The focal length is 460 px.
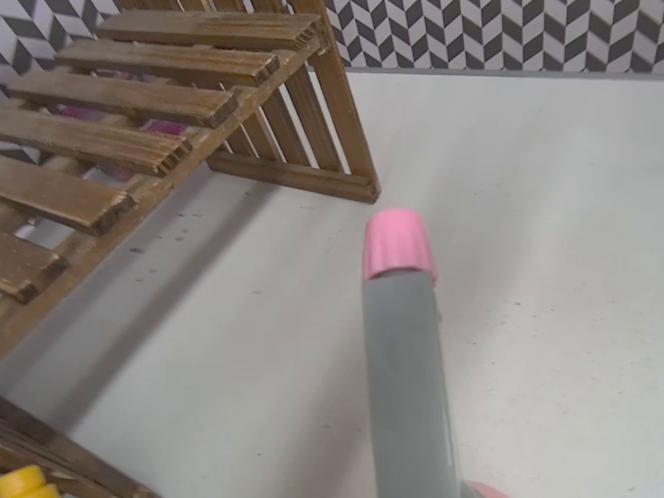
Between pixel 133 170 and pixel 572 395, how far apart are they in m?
0.275

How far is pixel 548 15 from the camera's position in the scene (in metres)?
0.532

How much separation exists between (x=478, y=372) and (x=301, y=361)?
0.123 m

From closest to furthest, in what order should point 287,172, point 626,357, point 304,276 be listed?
point 626,357 → point 304,276 → point 287,172

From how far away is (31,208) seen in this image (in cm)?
26.7

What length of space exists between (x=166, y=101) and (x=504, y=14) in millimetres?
440

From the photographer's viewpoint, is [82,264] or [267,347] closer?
[82,264]

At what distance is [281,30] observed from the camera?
0.311m

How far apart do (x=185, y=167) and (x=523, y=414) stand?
0.756ft

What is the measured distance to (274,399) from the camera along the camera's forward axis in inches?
12.43

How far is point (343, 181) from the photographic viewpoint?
41.6 cm

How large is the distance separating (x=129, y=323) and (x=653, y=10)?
59.5cm

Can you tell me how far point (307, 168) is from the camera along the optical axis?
43.7cm

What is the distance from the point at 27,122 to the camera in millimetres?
340

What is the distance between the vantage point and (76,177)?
26.8cm

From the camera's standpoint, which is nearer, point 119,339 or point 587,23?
point 119,339

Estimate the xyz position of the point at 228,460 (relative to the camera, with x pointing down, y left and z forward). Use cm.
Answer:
(12.8, 6.4, 29.8)

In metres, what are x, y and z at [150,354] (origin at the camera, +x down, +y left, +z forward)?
(0.080, 0.138, 0.377)

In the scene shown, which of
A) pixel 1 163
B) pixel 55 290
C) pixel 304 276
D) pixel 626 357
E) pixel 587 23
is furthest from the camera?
pixel 587 23

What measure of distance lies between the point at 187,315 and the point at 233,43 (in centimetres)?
19.7

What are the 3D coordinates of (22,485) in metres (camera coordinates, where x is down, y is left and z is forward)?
(0.094, 0.128, 0.206)

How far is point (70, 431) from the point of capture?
35.1 centimetres

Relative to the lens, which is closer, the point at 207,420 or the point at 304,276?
the point at 207,420
